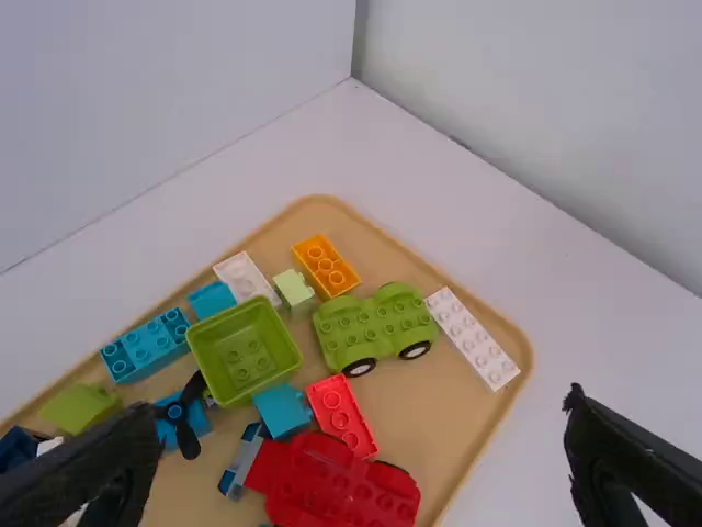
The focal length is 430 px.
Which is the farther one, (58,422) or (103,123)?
(103,123)

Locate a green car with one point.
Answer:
[375,325]

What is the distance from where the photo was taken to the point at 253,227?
420 millimetres

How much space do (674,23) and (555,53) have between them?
9.6cm

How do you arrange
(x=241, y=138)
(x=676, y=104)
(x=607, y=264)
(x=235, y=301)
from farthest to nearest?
1. (x=241, y=138)
2. (x=607, y=264)
3. (x=676, y=104)
4. (x=235, y=301)

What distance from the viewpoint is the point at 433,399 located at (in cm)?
34.0

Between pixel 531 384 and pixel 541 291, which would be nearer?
pixel 531 384

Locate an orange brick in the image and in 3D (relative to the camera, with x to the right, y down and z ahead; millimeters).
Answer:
[326,267], at (-30, 0, 379)

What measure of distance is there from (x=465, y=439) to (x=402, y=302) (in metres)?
0.12

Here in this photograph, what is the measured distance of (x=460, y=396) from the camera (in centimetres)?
34.3

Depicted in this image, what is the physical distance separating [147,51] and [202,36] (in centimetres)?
5.3

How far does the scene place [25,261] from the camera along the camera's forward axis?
0.37 meters

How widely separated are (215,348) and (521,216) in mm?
340

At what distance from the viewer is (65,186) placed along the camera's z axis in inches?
14.18

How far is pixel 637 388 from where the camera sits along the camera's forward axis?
1.203 feet

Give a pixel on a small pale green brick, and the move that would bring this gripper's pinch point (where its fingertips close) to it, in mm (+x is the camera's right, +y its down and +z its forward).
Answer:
(294, 287), offset (-54, -19, 254)

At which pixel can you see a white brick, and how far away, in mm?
(471,339), 363 mm

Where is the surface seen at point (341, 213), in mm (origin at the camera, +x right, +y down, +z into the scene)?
(-19, -55, 435)

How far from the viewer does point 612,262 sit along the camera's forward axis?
1.454 ft

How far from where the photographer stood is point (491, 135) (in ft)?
1.69

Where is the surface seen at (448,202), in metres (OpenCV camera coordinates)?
(0.095, -0.071, 0.466)

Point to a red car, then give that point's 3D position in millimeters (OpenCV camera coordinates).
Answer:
(339, 484), at (-13, 137, 270)
